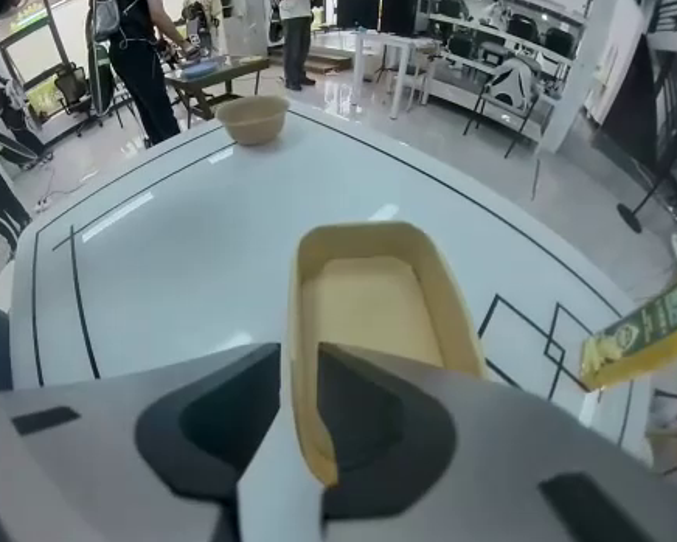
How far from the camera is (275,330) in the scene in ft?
0.614

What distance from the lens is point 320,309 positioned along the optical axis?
19.4 cm

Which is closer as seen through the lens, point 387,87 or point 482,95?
point 482,95

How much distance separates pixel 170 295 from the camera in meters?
0.186

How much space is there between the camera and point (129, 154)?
162.2 cm

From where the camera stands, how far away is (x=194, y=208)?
24.0 cm

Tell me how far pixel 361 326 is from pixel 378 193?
0.163 metres

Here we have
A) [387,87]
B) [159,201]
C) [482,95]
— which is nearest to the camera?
[159,201]

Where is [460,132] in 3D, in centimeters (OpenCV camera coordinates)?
(132.5, -136.6, 207.5)

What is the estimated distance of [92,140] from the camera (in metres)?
1.727

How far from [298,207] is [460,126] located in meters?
2.775

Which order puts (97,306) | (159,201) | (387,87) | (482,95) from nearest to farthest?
(97,306), (159,201), (482,95), (387,87)

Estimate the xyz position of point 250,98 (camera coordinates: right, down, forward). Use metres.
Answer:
(-0.142, -0.290, 0.307)

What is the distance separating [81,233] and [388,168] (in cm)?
43.9

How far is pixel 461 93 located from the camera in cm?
230.3

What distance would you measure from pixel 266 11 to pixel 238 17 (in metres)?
0.672

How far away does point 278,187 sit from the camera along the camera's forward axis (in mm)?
269

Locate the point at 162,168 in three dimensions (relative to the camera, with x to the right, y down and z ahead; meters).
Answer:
(-0.270, -0.152, 0.272)

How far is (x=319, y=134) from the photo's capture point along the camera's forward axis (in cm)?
33.6

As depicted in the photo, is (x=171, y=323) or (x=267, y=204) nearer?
(x=171, y=323)

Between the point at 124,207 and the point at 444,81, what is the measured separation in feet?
12.475

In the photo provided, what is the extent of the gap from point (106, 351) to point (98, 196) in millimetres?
261

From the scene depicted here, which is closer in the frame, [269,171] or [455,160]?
[269,171]
